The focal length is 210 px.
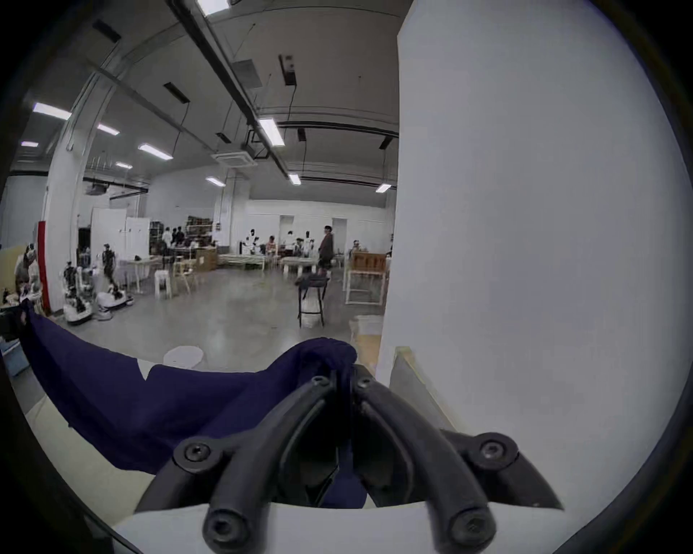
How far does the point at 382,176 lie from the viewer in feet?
23.963

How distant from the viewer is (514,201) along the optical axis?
294 millimetres

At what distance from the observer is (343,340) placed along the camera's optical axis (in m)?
2.619

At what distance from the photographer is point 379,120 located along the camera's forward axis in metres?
4.592

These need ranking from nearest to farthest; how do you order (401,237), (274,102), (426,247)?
1. (426,247)
2. (401,237)
3. (274,102)

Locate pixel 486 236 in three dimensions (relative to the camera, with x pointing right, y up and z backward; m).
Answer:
(0.315, 0.094, -0.388)

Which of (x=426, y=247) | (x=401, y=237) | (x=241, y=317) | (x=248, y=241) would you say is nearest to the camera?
(x=426, y=247)

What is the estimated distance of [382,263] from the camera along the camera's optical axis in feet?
13.142

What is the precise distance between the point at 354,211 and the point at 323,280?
471.5cm

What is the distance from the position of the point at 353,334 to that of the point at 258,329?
52.28 inches

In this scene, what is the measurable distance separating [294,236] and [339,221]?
158.4 centimetres

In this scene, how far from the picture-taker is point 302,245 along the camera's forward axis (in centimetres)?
662.9

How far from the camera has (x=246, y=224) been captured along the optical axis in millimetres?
6339

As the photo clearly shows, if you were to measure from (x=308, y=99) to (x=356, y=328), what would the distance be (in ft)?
18.619

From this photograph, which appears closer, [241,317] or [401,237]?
[401,237]

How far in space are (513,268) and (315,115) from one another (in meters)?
6.138

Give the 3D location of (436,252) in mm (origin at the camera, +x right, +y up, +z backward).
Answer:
(294, 83, -628)

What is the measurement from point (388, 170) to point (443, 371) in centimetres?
826.3

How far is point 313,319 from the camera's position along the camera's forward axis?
2933mm

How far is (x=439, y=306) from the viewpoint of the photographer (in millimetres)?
579

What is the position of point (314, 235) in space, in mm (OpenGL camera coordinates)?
(-1060, 1412, -6680)

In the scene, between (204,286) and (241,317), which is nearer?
(241,317)

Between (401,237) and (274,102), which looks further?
(274,102)
